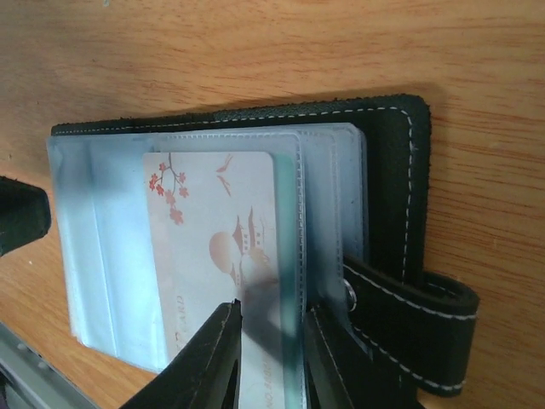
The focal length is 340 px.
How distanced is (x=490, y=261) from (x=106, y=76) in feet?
0.461

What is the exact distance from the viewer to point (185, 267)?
105mm

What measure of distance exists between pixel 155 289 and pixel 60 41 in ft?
0.369

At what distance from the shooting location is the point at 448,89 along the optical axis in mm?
73

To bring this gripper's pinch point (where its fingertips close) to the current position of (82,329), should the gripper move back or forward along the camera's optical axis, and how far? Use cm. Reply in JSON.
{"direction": "forward", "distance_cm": 5.3}

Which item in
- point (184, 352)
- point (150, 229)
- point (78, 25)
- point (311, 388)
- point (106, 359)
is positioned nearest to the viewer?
point (184, 352)

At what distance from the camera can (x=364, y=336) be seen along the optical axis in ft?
0.253

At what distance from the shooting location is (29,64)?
15.5 centimetres

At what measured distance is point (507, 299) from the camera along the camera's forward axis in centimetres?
7.4

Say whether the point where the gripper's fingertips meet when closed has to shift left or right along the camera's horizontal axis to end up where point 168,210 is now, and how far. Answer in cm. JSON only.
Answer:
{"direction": "left", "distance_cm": 3.2}

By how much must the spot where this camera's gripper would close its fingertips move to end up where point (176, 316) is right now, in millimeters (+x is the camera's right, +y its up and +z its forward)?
(-32, -5, 16)

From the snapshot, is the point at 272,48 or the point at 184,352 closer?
the point at 184,352

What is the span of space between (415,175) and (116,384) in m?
0.178

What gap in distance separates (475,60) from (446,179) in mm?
26

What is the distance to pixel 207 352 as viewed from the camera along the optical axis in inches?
2.54

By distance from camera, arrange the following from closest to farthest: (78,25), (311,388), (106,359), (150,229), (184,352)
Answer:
(184,352) → (311,388) → (150,229) → (78,25) → (106,359)

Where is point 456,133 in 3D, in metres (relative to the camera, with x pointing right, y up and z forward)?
(0.041, 0.015, 0.074)

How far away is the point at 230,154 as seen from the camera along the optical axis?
8.7cm

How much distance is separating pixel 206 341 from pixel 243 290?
0.025 metres

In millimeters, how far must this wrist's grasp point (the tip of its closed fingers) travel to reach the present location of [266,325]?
5

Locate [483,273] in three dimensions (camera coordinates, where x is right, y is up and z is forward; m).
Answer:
(0.049, -0.016, 0.076)

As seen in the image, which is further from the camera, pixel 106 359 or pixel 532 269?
pixel 106 359

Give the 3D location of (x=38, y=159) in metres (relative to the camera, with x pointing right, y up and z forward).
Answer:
(-0.117, 0.021, 0.167)

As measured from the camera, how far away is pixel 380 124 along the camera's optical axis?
7.6 centimetres

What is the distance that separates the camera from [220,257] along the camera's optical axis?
96 millimetres

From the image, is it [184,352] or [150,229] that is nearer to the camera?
[184,352]

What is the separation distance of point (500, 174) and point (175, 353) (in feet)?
0.362
